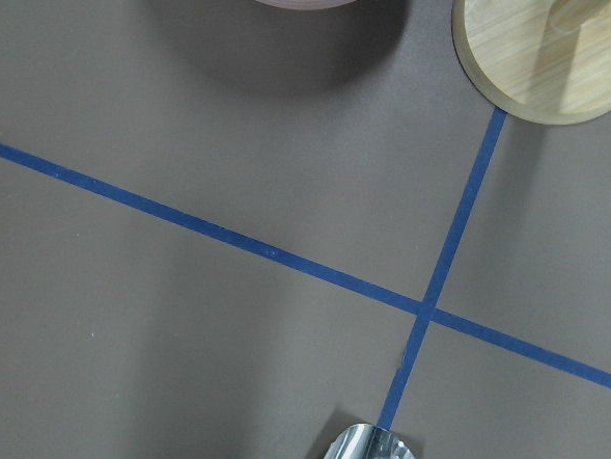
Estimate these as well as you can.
Q1. Give me the depth of pixel column 452, row 241. No need to be exact.
A1. Roughly 35 cm.

Q2. please estimate depth for pixel column 439, row 314
No need to be exact.
A2. Roughly 35 cm.

Q3. What's the length of the vector from pixel column 436, row 444 to pixel column 452, row 241? No need to be exact.
A3. Roughly 15 cm.

Q4. Checking: how far is pixel column 571, row 76 from my camera right now? No need to be exact.
A4. Roughly 35 cm.

Q5. Please report the distance between the lens and pixel column 436, row 444. No need to be exact.
A5. Roughly 34 cm.

Q6. camera to pixel column 283, row 78 distance pls
No need to be exact.
A6. Roughly 35 cm.

